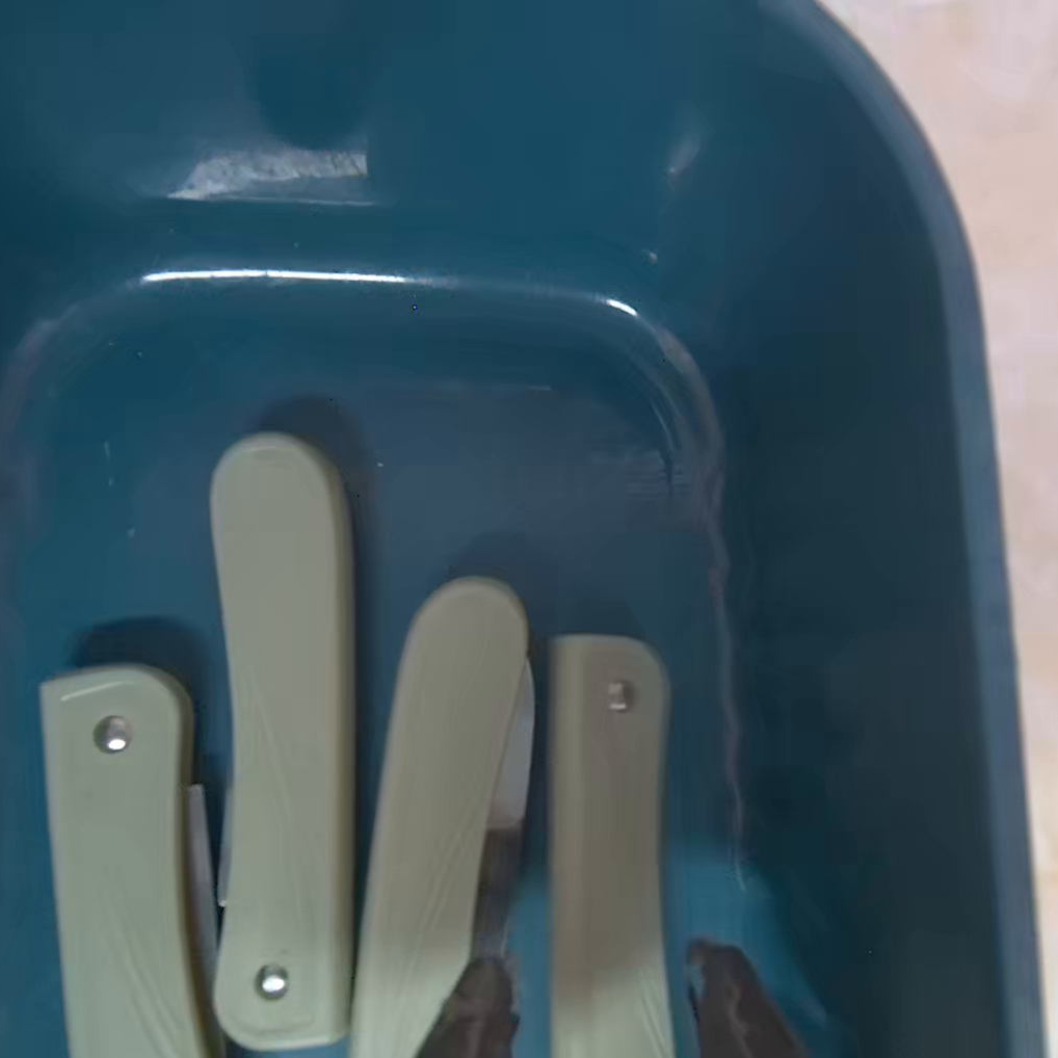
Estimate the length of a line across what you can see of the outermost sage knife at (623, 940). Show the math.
Physical size ~ 2.1 cm
Opposite edges: (551, 943), (664, 939)
Size in the image = sqrt((664 - 551)**2 + (943 - 939)**2) = 113 px
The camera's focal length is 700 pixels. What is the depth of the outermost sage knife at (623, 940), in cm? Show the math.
Depth = focal length * physical size / size in the image = 700 * 2.1 / 113 = 13.0 cm
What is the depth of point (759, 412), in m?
0.133
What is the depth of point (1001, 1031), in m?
0.082
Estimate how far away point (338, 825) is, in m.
0.124
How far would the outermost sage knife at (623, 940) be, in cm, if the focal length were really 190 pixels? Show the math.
Depth = focal length * physical size / size in the image = 190 * 2.1 / 113 = 3.5 cm
